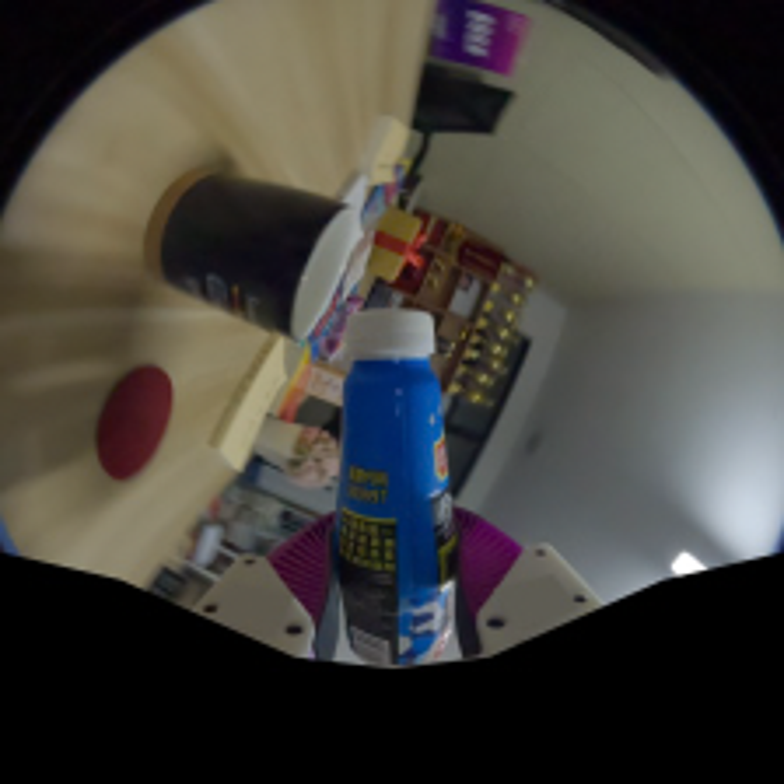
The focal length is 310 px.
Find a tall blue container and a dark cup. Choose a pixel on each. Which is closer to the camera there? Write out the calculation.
Tall blue container: at (397, 540), depth ≈ 9.8 cm
Dark cup: at (274, 257), depth ≈ 12.9 cm
Compare the depths: 9.8 < 12.9
Answer: tall blue container
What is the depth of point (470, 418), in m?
3.777
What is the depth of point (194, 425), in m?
0.268
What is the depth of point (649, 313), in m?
1.983
